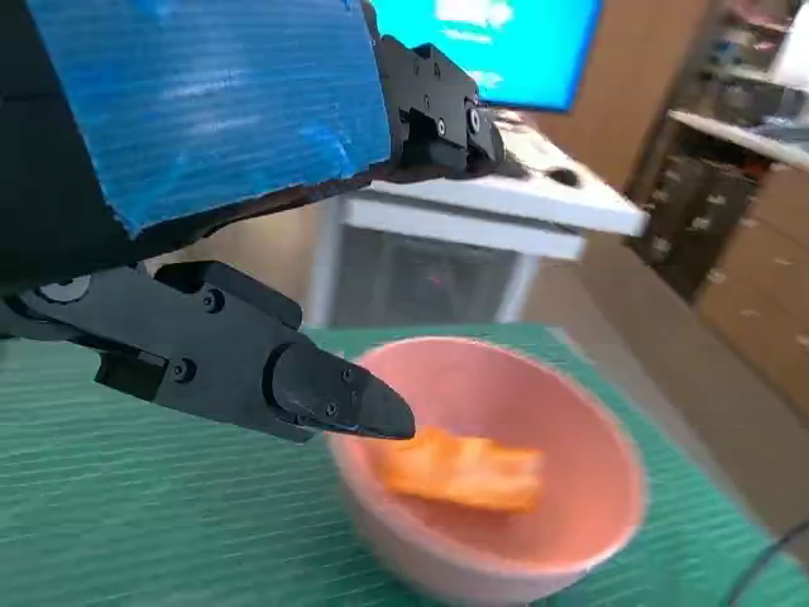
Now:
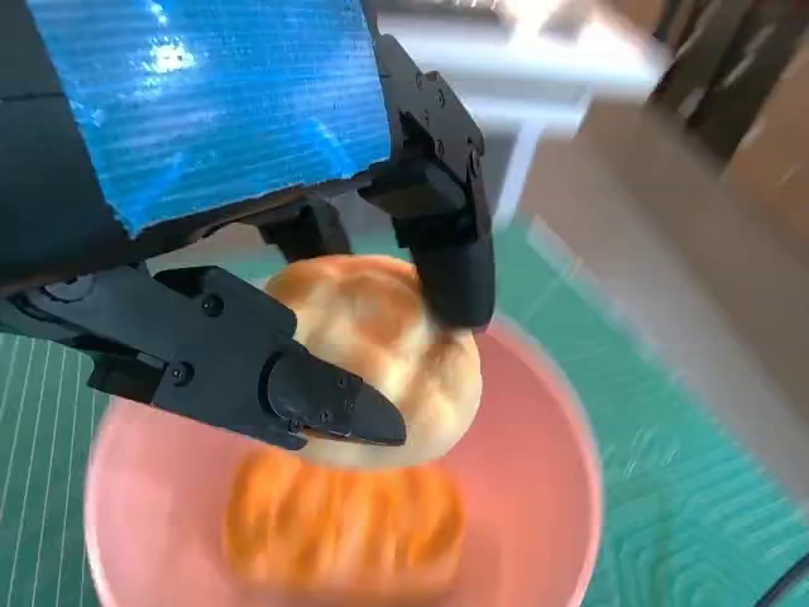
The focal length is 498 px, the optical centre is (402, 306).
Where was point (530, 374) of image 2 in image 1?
[579, 402]
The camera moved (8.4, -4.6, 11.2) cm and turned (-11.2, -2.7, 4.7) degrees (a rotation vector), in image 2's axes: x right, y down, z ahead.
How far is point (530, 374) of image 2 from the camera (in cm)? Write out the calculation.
Match in image 1: (579, 402)
Lens distortion: small
With the camera's turn undone = (579, 402) rotated by (11.2, 2.7, -4.7) degrees = (606, 289)
Parallax in y = 289 - 374 = -85 px
Pixels from centre = 289 - 306 = -17 px
Depth = (focal length * move down - pixels from centre * move ahead) / parallax = (498 * (-4.6) - (-17) * 11.2) / (-85) = (-2290.8 - (-190.4)) / (-85) = -2100.4 / (-85) = 24.7 cm
